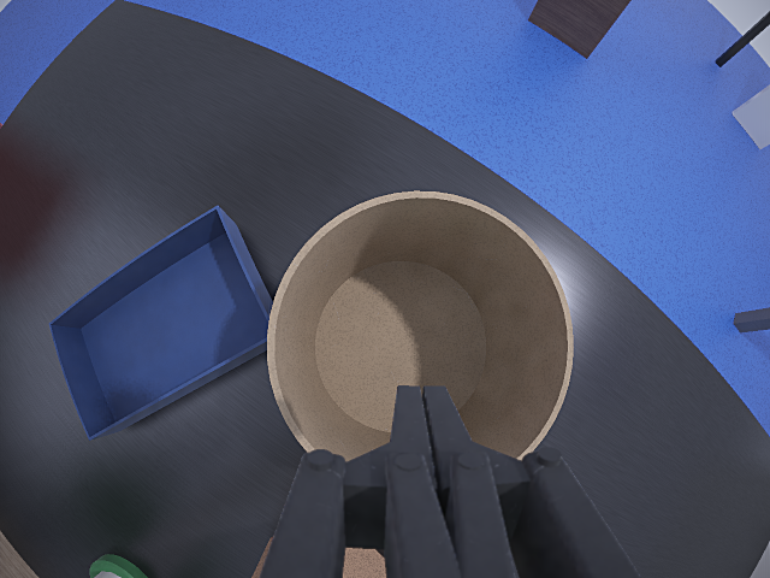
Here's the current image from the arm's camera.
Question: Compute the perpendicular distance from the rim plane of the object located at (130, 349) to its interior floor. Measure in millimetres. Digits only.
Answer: 47

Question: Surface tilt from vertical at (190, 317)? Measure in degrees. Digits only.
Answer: 90

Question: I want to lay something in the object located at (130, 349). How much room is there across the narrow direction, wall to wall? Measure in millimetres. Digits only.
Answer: 111

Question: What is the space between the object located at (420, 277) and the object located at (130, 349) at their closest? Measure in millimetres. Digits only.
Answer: 15

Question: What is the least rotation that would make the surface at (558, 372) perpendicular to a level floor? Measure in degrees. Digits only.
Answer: 1

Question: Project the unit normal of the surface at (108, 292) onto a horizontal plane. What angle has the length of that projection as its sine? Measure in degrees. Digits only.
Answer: 90

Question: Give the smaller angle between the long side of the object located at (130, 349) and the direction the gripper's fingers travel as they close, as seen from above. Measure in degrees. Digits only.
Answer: 31

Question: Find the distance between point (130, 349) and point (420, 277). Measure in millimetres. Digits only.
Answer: 284

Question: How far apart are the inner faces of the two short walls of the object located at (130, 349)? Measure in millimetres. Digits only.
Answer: 205

